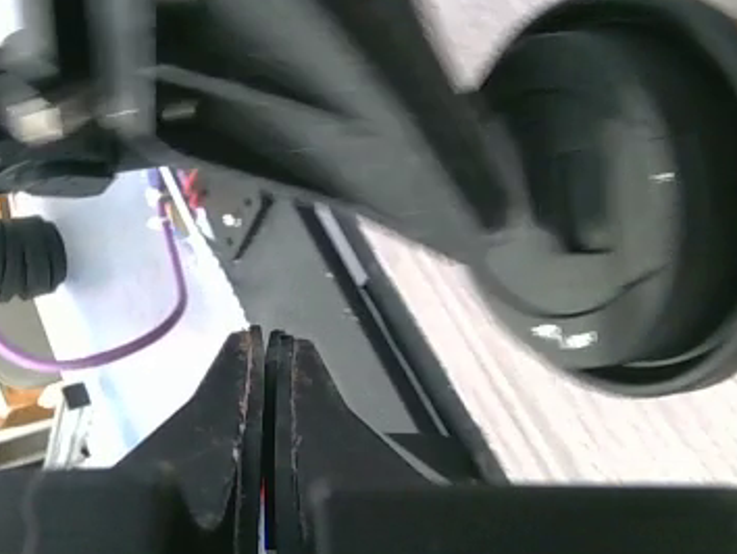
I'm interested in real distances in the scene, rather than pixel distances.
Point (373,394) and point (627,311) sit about 28.2 centimetres from each other.
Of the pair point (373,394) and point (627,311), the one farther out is point (373,394).
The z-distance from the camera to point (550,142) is 17.1 centimetres.
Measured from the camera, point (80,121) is 17.1 centimetres away.
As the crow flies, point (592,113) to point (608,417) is 18.0 centimetres.
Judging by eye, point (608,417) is 31.4 centimetres from the camera.
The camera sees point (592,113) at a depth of 16.1 centimetres.
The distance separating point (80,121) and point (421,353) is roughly 26.3 centimetres.
